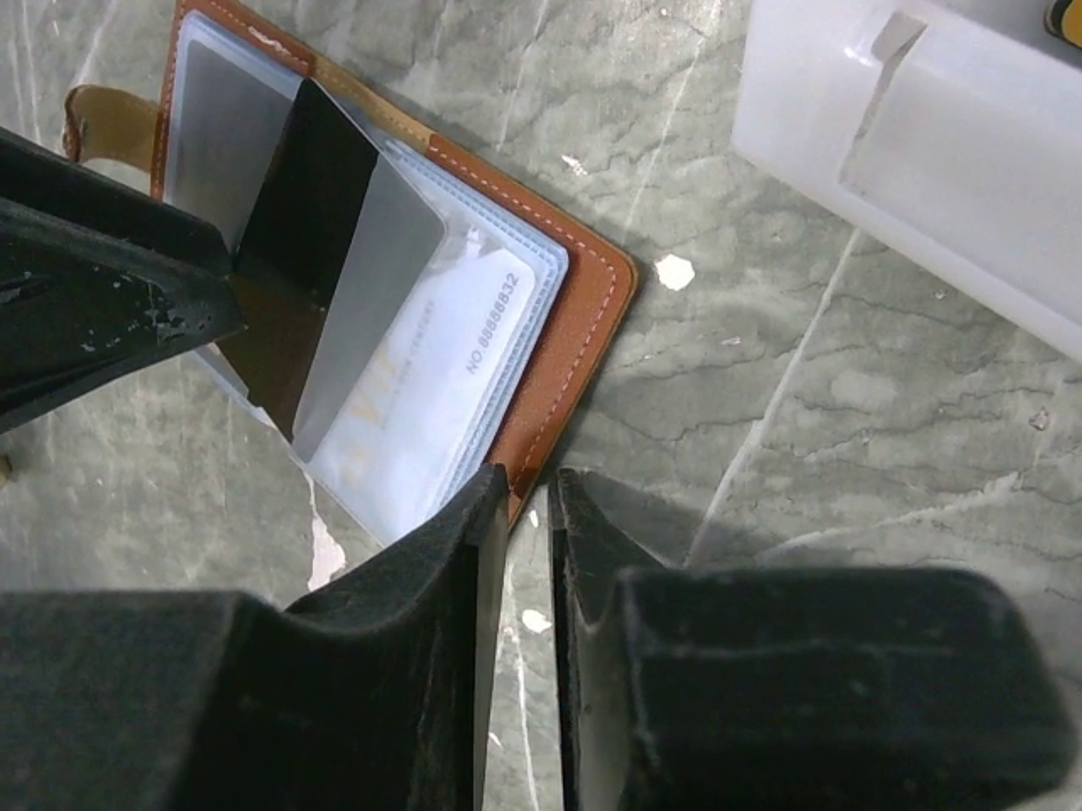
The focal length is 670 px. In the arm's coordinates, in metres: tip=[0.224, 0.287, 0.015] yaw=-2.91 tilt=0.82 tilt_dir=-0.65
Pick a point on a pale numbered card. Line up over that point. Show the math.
Pale numbered card: pixel (491, 321)
Going straight down, the gripper lands at: (539, 475)
Gap right in the picture ~ -0.010 m
Gap up in the picture ~ 0.035 m
Picture right, in the arm's axes = (cos(yaw), sin(yaw)) = (cos(-2.91), sin(-2.91)) = (-0.973, -0.230)
Picture up, in the arm's axes = (-sin(yaw), cos(yaw)) = (0.230, -0.973)
Move = gap right * picture right + gap up * picture up = -0.010 * (-0.973, -0.230) + 0.035 * (0.230, -0.973) = (0.018, -0.032) m
Target = tip + move = (0.224, 0.287) + (0.018, -0.032) = (0.242, 0.255) m
Length of the move = sqrt(0.018**2 + (-0.032)**2) = 0.037 m
Lined up already (within 0.02 m)? 0.037 >= 0.02, so no
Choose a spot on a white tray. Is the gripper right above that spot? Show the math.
White tray: pixel (912, 152)
Going straight down, the gripper lands at: (539, 475)
Gap right in the picture ~ 0.069 m
Gap up in the picture ~ 0.064 m
Picture right, in the arm's axes = (cos(yaw), sin(yaw)) = (cos(-2.91), sin(-2.91)) = (-0.973, -0.230)
Picture up, in the arm's axes = (-sin(yaw), cos(yaw)) = (0.230, -0.973)
Move = gap right * picture right + gap up * picture up = 0.069 * (-0.973, -0.230) + 0.064 * (0.230, -0.973) = (-0.052, -0.078) m
Target = tip + move = (0.224, 0.287) + (-0.052, -0.078) = (0.172, 0.209) m
Length of the move = sqrt((-0.052)**2 + (-0.078)**2) = 0.094 m
Lined up (within 0.02 m)? 0.094 >= 0.02, so no
